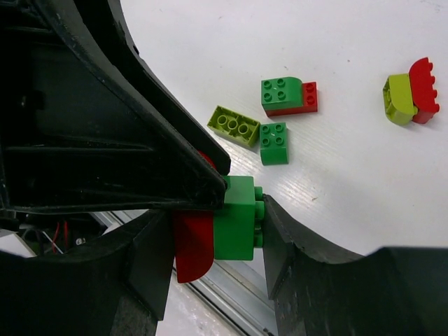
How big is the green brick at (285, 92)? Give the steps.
Real span ≈ 4.8 cm
Opposite edges: (261, 95), (302, 91)
Apparent span = √((302 - 261)² + (95 - 91)²) = 41 px
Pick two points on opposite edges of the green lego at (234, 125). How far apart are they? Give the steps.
Real span ≈ 3.5 cm
Opposite edges: (229, 138), (240, 114)
Apparent span = √((240 - 229)² + (138 - 114)²) = 26 px
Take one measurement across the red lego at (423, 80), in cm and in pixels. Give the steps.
Real span ≈ 6.6 cm
Opposite edges: (421, 58), (427, 121)
Apparent span = √((427 - 421)² + (121 - 58)²) = 63 px
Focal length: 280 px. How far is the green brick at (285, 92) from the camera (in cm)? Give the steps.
Distance = focal length · real span / apparent span = 280 · 4.8 / 41 = 32.8 cm
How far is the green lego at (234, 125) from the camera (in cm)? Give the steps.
Distance = focal length · real span / apparent span = 280 · 3.5 / 26 = 37.7 cm
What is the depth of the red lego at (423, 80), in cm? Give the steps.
Distance = focal length · real span / apparent span = 280 · 6.6 / 63 = 29.3 cm
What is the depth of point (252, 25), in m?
0.40
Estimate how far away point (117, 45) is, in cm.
13.3
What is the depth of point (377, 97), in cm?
32.1
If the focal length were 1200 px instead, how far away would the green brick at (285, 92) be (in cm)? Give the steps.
Distance = focal length · real span / apparent span = 1200 · 4.8 / 41 = 140.5 cm
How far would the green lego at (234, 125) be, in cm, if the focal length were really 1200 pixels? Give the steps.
Distance = focal length · real span / apparent span = 1200 · 3.5 / 26 = 161.5 cm
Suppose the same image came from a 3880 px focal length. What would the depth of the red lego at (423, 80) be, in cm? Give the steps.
Distance = focal length · real span / apparent span = 3880 · 6.6 / 63 = 406.5 cm
